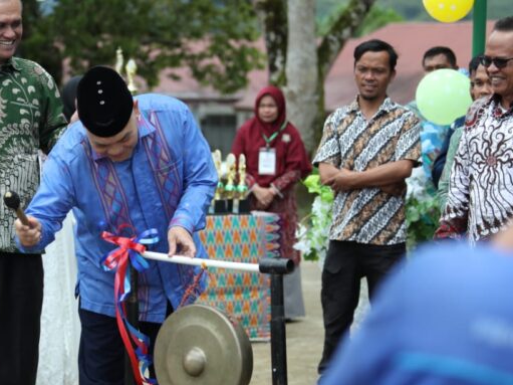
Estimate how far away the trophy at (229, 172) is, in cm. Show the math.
Edge pixels: (231, 153), (229, 198)
True size ≈ 34.0 cm
Size in pixels = √((231 − 229)² + (198 − 153)²) = 45 px
Focal length ≈ 1170 px
Depth = focal length × true size / size in pixels = 1170 × 34.0 / 45 = 884.0 cm
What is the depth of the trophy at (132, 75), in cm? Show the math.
Edge pixels: (131, 57), (131, 92)
True size ≈ 23.2 cm
Size in pixels = 92 − 57 = 35 px
Depth = focal length × true size / size in pixels = 1170 × 23.2 / 35 = 775.5 cm
